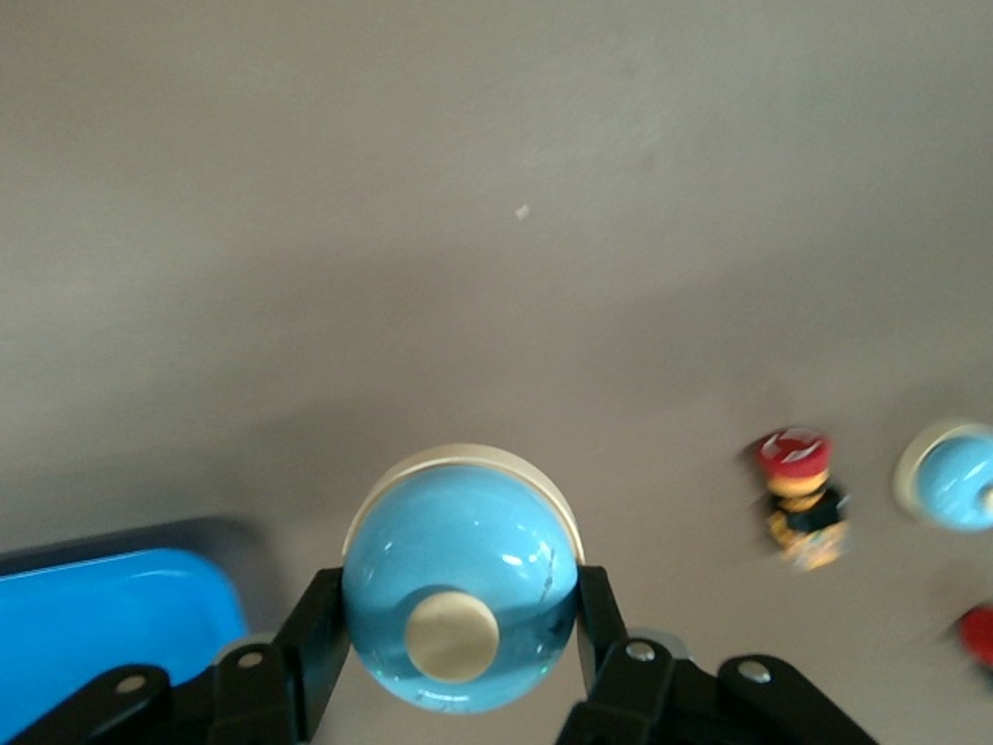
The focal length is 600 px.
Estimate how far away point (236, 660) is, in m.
0.112
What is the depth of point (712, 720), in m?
0.101
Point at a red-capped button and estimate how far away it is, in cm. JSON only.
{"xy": [802, 497], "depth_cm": 34.5}
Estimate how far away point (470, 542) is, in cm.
13.3
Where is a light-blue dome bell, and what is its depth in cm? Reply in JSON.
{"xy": [458, 576], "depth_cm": 13.1}
